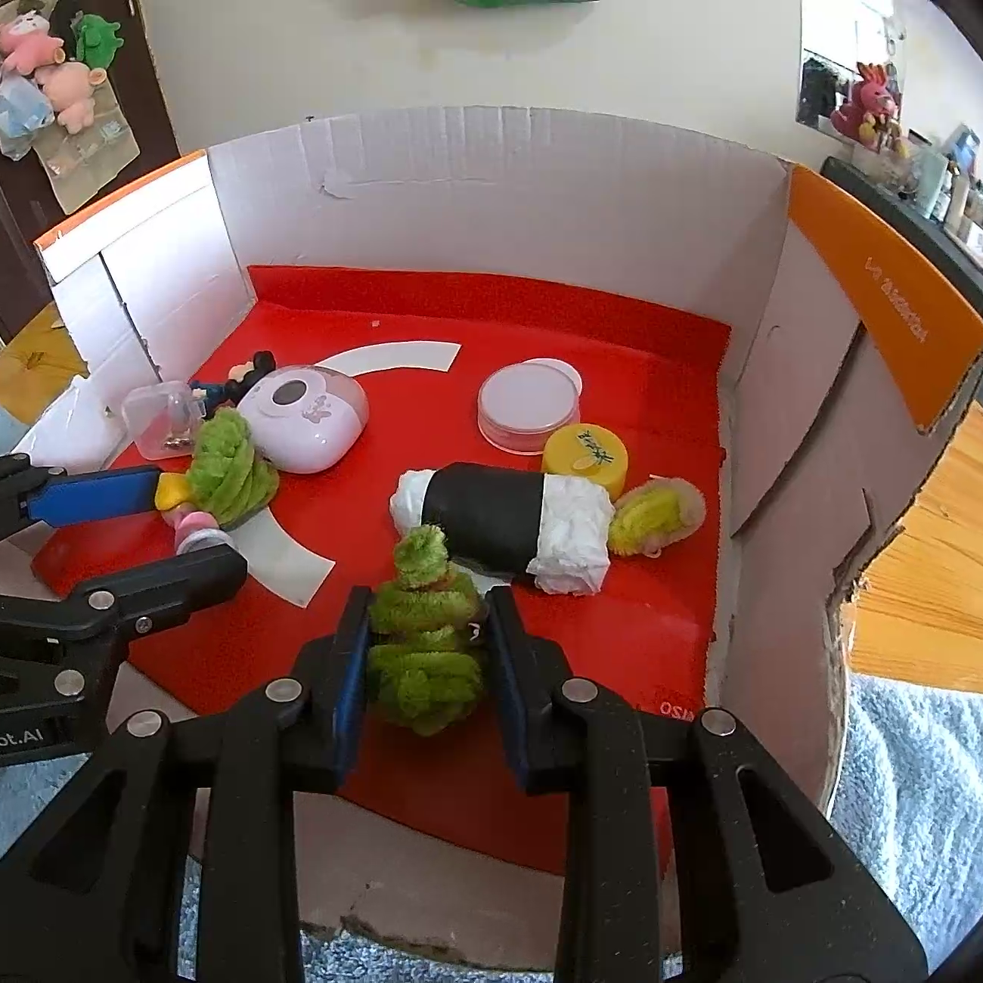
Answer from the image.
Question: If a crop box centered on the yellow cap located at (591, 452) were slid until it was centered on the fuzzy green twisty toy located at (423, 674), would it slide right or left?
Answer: left

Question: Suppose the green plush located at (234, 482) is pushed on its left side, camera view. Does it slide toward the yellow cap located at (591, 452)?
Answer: yes

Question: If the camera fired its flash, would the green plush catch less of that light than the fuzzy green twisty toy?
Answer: yes

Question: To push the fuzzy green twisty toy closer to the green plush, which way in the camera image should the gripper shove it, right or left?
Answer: left

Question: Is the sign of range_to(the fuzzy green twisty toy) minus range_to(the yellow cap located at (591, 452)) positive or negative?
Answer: negative

